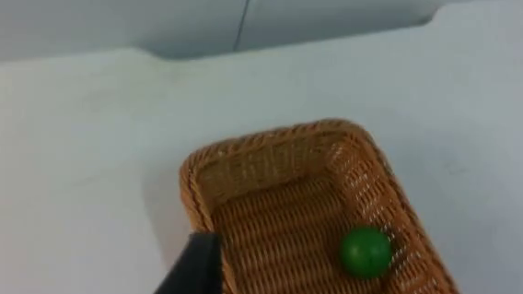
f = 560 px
From the image, the width of the green ball is estimated at 4.3 cm.
From where the picture was taken, the green ball is about 48.6 cm away.
